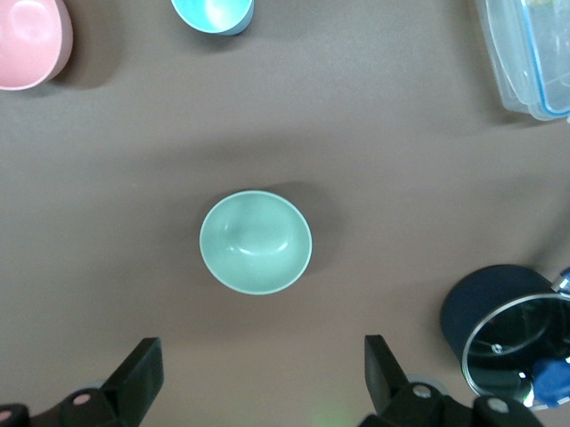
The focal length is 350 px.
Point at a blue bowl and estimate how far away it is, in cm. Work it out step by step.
Position in the image: (215, 17)
Edge pixels: (182, 17), (251, 17)
Size in pixels = 251 − 182 = 69 px
True size ≈ 7.0 cm
Depth = focal length × true size ÷ size in pixels = 350 × 7.0 ÷ 69 = 35.5 cm
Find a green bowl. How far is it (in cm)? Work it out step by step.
Position in the image: (256, 240)
Edge pixels: (199, 242), (311, 242)
Size in pixels = 311 − 199 = 112 px
True size ≈ 14.0 cm
Depth = focal length × true size ÷ size in pixels = 350 × 14.0 ÷ 112 = 43.8 cm
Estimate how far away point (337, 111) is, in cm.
40.7
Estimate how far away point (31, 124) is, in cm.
42.7
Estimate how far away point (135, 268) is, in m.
0.492
